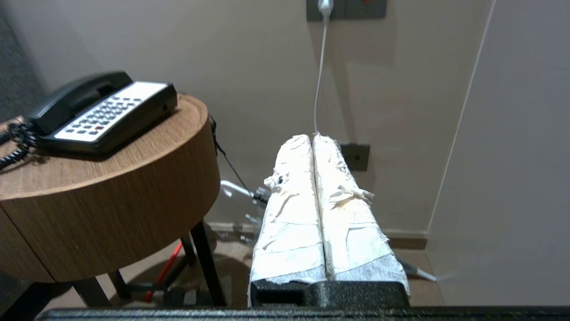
Looking from the camera, where would a wedge on the socket stop it from drifting sideways into the handset, right or left?
=> Left.
If the image is cropped to the columns between its right edge and the handset's center, is the socket's center inside the crop?
=> Yes.
Suppose a cable pulls the handset and the socket toward the lens at the same speed. Does the socket arrive first?
=> No.
